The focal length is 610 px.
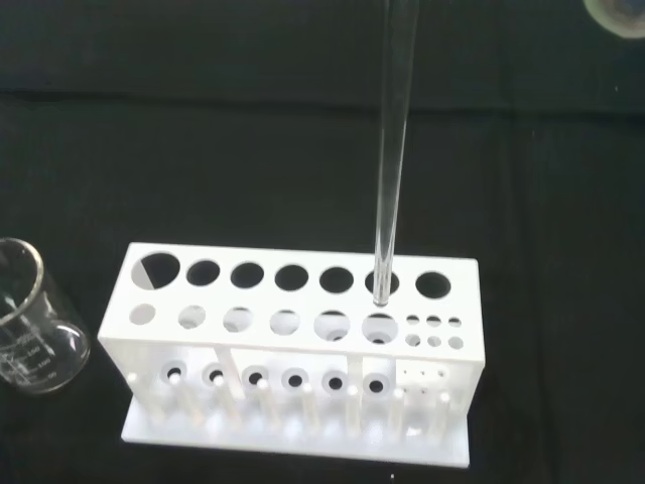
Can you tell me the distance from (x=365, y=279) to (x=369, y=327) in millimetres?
31

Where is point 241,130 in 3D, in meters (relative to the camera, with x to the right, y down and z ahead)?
(-0.082, -0.110, 0.603)

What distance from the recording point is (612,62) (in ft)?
2.123

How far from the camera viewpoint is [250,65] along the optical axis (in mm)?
664

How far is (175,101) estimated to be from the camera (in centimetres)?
63.1

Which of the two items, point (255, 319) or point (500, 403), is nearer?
point (255, 319)

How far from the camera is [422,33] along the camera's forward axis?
689 mm

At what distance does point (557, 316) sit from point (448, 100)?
25.4 centimetres

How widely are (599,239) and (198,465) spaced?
358 millimetres

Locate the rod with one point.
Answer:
(393, 151)

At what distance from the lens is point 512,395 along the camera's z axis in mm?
433

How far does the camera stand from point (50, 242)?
52.8cm

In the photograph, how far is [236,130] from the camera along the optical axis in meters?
0.603

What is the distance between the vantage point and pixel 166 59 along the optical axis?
2.208ft

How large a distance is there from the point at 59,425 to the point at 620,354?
0.400 metres

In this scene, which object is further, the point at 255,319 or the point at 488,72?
the point at 488,72

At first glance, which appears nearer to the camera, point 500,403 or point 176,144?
point 500,403

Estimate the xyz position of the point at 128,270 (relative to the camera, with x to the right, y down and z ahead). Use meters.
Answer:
(-0.128, 0.018, 0.402)
